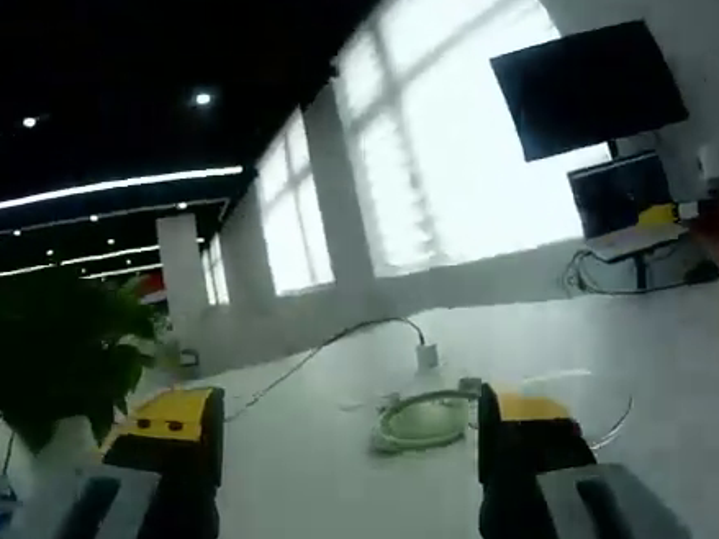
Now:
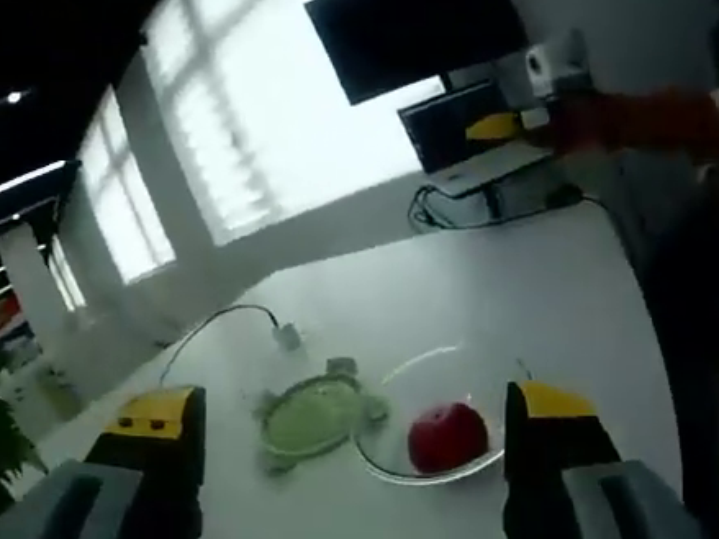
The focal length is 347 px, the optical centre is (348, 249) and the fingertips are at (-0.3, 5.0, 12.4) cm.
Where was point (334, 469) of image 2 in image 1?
[438, 461]
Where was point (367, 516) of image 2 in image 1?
[452, 502]
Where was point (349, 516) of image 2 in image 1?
[436, 499]
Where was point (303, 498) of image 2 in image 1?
[401, 478]
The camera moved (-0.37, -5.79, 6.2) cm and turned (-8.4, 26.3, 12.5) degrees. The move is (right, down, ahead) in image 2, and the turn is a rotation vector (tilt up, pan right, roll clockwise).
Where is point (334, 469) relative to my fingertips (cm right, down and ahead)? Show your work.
Match in image 1: (438, 461)
Lens distortion: too large to triangulate
Depth by eye ~ 31.0 cm
Right of the camera ~ -1.5 cm
Down from the camera ~ 22.9 cm
Offset = (right, down, depth) - fingertips = (-1.5, 22.9, 31.0) - (-0.3, 5.0, 12.4) = (-1.2, 17.9, 18.6) cm
Is that point where the fingertips would close? no
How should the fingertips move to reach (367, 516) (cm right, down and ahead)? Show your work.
Match in image 1: (452, 502)
Lens distortion: too large to triangulate
Depth by eye ~ 23.7 cm
Right of the camera ~ 1.6 cm
Down from the camera ~ 23.4 cm
Offset = (right, down, depth) - fingertips = (1.6, 23.4, 23.7) - (-0.3, 5.0, 12.4) = (1.9, 18.4, 11.3) cm
Is that point where the fingertips would close? no
